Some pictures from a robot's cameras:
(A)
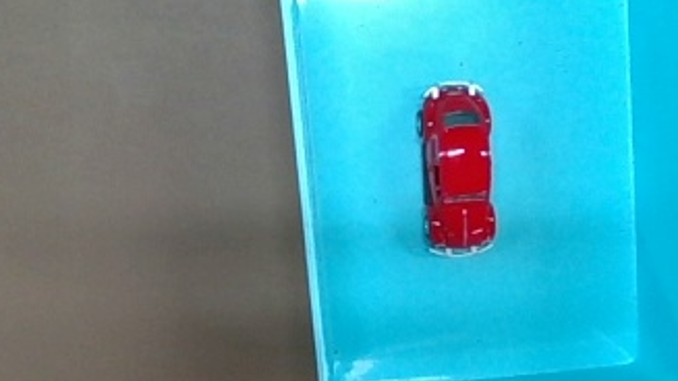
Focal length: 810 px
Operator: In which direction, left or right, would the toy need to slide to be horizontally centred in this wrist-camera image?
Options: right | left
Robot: left
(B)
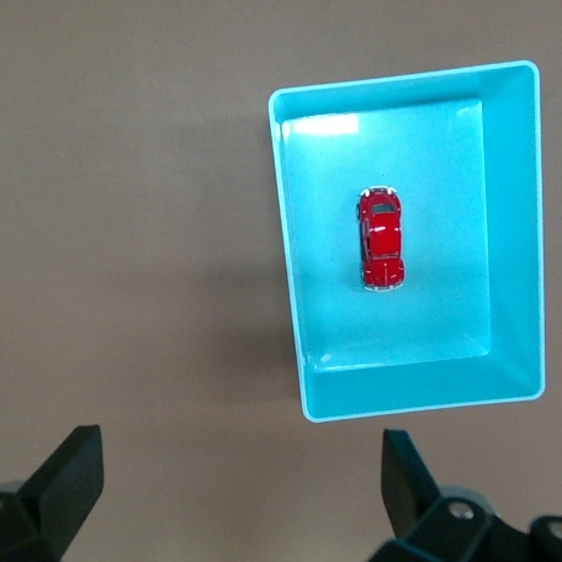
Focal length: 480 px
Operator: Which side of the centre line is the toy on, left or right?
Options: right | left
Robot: right
